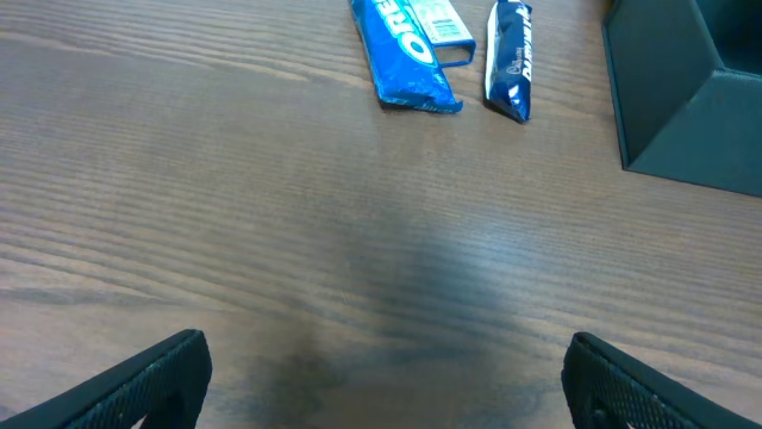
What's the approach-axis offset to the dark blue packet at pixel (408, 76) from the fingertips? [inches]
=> Looks like 7.7 inches.
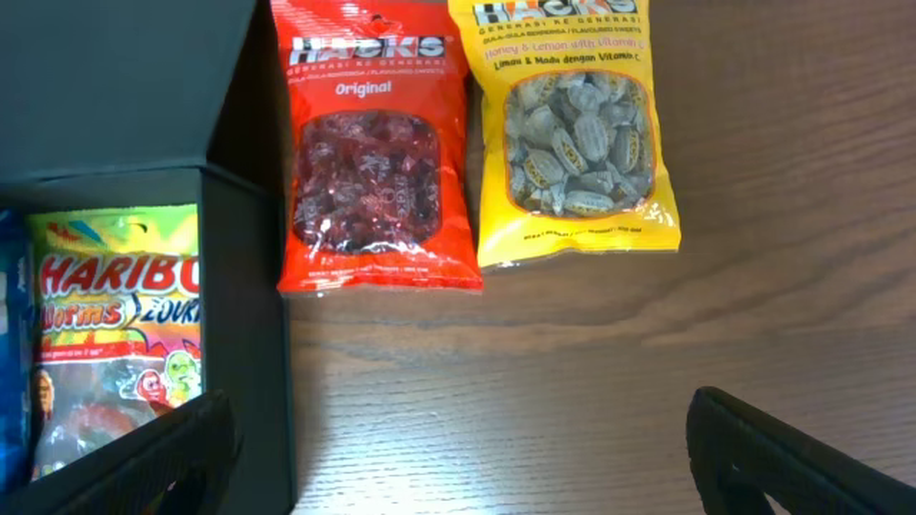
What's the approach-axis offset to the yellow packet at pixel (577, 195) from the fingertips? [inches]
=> Looks like 6.3 inches.
